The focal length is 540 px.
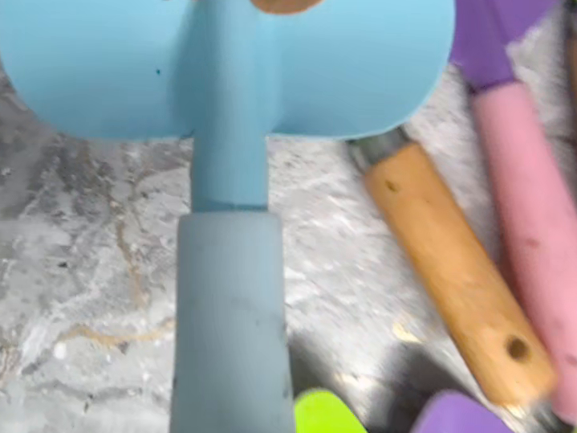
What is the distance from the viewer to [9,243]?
0.174 metres

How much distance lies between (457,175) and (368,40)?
0.343ft

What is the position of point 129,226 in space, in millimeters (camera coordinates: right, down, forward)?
(-55, 2, 179)

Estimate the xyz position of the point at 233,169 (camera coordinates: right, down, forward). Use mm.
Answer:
(-10, -8, 91)

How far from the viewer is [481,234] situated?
0.647 ft

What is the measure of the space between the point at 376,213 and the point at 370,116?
0.301ft

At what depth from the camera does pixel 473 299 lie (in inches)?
6.61

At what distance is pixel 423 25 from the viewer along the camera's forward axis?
10.0 cm

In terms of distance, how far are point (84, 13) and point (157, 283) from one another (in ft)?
0.348

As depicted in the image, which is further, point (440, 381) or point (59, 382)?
point (440, 381)

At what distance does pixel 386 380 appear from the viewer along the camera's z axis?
0.199 meters

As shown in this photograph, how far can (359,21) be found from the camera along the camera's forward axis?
0.100 metres

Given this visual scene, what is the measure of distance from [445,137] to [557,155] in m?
0.041

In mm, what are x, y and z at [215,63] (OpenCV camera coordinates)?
(-13, -26, 94)

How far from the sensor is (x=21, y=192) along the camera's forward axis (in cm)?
17.3

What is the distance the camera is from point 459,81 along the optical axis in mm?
190

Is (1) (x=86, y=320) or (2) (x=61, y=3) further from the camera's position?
(1) (x=86, y=320)

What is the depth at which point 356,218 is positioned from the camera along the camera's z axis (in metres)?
0.190

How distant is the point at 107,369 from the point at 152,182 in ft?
0.205

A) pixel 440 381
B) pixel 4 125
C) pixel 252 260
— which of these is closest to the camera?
pixel 252 260

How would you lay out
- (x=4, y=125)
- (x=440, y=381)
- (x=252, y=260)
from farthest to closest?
1. (x=440, y=381)
2. (x=4, y=125)
3. (x=252, y=260)
